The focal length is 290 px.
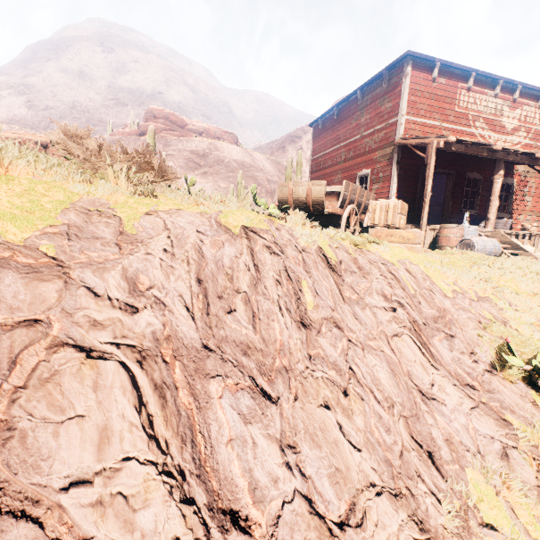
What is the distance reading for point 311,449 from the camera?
1.88 m

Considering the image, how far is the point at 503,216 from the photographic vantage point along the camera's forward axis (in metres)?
13.2

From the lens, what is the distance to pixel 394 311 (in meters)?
3.56

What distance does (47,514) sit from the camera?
94 centimetres

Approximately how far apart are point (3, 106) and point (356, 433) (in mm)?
93892

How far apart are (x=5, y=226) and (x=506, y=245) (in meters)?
12.3

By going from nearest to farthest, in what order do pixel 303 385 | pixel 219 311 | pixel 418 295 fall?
pixel 219 311
pixel 303 385
pixel 418 295

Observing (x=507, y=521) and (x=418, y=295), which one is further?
(x=418, y=295)

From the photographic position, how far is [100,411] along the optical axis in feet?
4.18

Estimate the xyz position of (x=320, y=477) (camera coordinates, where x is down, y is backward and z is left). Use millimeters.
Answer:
(1273, -1775, -310)

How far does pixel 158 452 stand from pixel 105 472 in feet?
0.77

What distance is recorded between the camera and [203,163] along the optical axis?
38179 millimetres

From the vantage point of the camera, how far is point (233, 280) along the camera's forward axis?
2.33 m

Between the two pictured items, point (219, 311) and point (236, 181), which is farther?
point (236, 181)

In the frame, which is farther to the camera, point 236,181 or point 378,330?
point 236,181

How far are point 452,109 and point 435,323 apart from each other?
457 inches

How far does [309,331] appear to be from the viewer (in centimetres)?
260

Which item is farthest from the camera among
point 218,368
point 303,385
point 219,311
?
point 303,385

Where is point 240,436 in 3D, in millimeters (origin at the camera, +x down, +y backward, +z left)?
(946, -1630, 169)

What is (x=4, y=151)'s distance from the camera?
2.14 m

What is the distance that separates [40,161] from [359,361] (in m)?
3.39

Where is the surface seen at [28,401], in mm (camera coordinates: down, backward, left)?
(515, -1110, 951)

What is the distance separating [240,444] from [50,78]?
9943 centimetres
